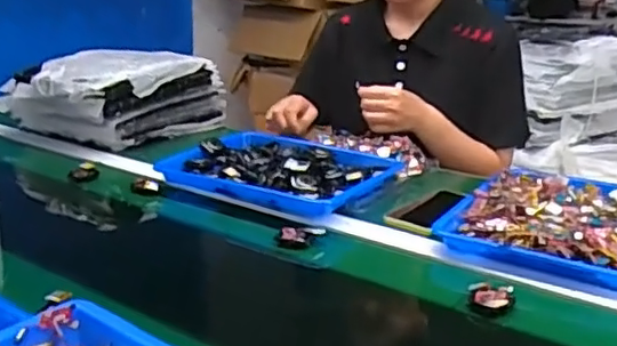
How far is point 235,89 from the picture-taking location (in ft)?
8.03

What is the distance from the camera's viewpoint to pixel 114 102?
1.14 metres

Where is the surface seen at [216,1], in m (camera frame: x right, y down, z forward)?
(-0.335, -0.624, 2.457)

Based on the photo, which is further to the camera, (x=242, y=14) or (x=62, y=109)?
(x=242, y=14)

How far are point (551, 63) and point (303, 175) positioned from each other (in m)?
0.84

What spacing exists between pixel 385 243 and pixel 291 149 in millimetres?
250

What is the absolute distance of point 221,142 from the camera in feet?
3.63

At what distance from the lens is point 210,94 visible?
1324 millimetres

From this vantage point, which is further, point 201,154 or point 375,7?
point 375,7

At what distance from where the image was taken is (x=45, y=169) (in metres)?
1.23

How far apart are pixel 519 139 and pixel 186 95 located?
605 millimetres

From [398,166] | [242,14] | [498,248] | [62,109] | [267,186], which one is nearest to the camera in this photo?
[498,248]

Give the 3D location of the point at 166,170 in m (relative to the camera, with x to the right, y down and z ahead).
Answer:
(-0.212, -0.003, 1.001)

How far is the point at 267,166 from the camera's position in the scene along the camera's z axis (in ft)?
3.16

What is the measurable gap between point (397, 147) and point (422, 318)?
1.254 ft

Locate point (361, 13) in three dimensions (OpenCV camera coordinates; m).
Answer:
(0.096, -0.290, 1.235)

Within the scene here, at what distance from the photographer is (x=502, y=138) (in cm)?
117.6

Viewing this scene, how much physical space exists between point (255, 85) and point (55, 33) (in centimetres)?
92.2

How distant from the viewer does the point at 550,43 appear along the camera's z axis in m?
1.59

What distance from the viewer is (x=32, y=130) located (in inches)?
48.90

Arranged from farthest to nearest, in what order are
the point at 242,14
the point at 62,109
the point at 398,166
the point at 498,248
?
the point at 242,14
the point at 62,109
the point at 398,166
the point at 498,248

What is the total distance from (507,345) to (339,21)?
698mm

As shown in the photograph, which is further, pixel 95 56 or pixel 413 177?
pixel 95 56
